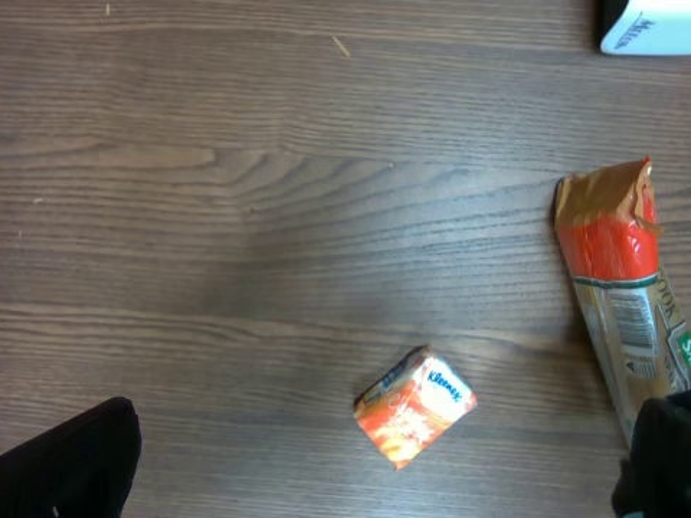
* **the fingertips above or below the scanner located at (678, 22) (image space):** below
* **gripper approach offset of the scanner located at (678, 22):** 0.270 m
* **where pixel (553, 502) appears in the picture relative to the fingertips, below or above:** below
